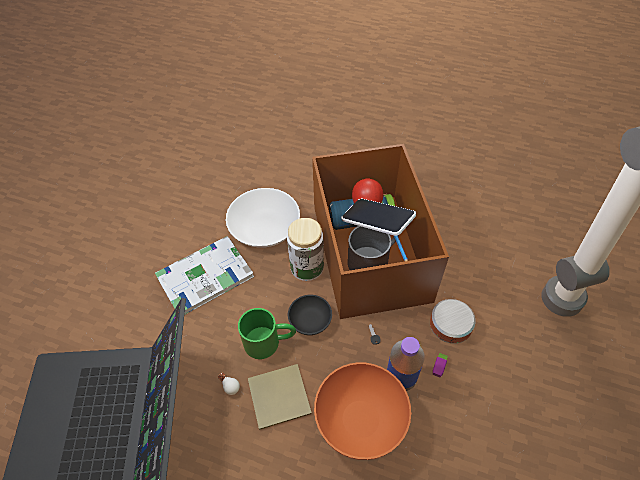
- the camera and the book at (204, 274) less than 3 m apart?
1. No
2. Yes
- 2. Yes
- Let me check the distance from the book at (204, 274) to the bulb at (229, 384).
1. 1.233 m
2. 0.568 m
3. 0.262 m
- 3. 0.262 m
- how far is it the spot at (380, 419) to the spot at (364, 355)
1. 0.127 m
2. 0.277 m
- 1. 0.127 m
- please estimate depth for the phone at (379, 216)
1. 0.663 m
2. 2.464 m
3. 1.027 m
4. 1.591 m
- 3. 1.027 m
